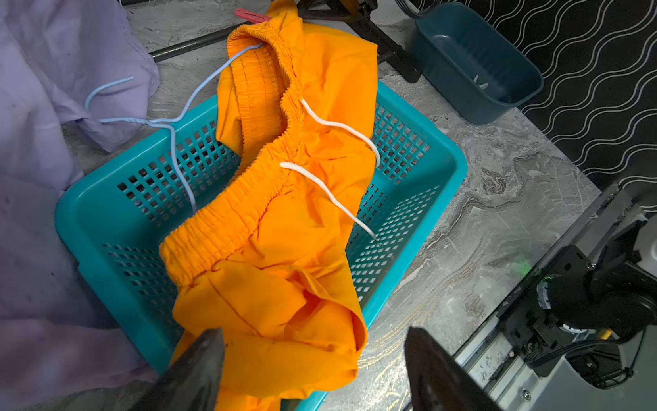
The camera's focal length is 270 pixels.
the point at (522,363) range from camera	35.6 centimetres
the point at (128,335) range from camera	19.1 centimetres
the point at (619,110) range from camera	48.1 centimetres
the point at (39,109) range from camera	18.4 centimetres
